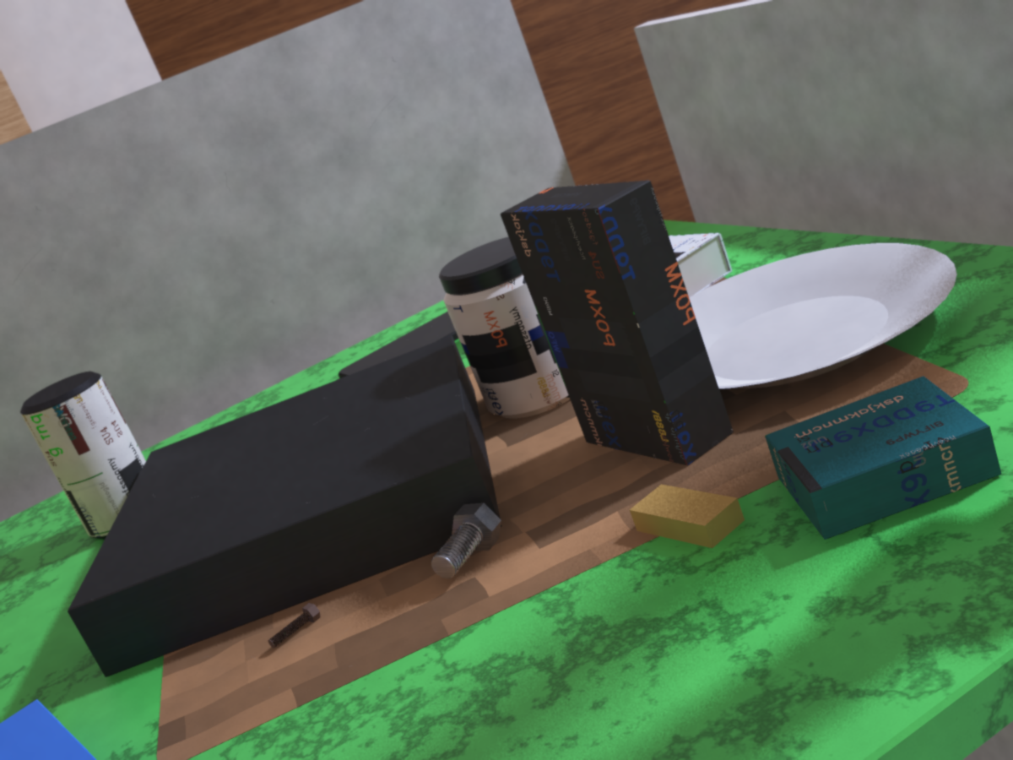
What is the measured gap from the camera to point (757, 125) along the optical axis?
46.46 inches

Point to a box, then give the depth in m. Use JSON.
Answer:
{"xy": [619, 319], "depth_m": 0.669}

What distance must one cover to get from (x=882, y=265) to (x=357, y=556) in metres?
0.418

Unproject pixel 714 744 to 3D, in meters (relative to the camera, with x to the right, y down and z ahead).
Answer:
(0.082, 0.144, 0.463)

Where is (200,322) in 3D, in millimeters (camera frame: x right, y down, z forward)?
(-317, -60, 1213)

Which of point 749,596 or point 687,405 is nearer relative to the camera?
point 749,596

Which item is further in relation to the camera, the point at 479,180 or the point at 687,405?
the point at 479,180

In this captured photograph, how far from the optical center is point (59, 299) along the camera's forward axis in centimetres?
115.1

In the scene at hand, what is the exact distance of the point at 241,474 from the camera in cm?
80.2

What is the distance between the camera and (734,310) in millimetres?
866

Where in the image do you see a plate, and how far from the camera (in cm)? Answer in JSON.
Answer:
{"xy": [817, 311], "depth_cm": 82.1}

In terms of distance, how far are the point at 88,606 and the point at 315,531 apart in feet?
0.466

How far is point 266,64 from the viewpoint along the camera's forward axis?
1.199 meters

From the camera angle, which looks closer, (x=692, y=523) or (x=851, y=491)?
(x=851, y=491)

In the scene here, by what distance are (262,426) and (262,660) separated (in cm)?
26.3

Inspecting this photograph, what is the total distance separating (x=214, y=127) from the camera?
1.187 meters

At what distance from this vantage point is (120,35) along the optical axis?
2.814m

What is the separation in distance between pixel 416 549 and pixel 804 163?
642mm

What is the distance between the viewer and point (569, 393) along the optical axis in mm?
755
